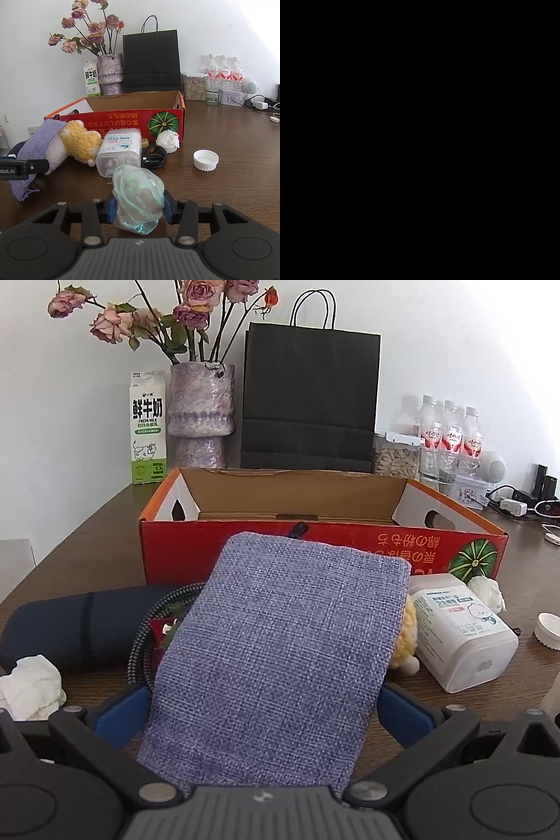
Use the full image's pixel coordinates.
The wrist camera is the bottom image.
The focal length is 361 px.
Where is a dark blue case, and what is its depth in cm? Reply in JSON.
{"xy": [83, 627], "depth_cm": 21.0}
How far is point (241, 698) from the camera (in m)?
0.141
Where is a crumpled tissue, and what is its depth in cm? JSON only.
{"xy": [21, 687], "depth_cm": 16.2}
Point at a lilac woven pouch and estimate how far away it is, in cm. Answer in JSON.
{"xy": [281, 656], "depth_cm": 14.7}
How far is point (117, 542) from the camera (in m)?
0.411
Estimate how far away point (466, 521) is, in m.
0.351
